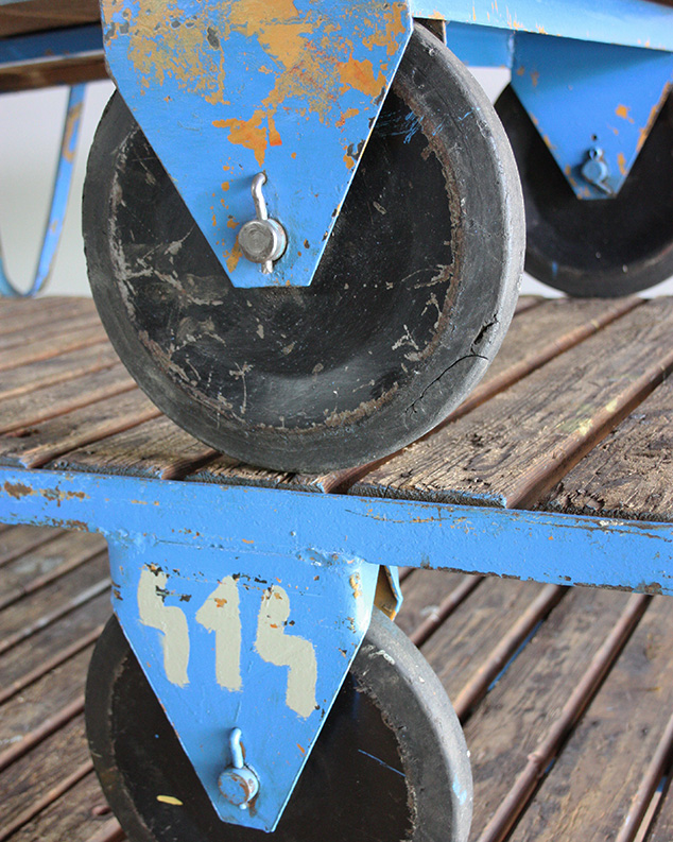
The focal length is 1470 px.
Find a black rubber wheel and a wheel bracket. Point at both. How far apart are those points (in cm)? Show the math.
Black rubber wheel: at (358, 299), depth ≈ 66.6 cm
Wheel bracket: at (242, 656), depth ≈ 72.4 cm
Gap in the image plane ≈ 18.0 cm
Depth gap = 72.4 − 66.6 = 5.8 cm
Straight-line distance = √(gap in the image plane² + depth gap²) = √(18.0² + 5.8²) = 18.9 cm
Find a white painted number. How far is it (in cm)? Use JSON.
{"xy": [229, 636], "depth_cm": 72.5}
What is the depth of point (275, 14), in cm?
63.6
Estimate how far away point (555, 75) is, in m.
1.074
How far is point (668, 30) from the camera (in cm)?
102.4
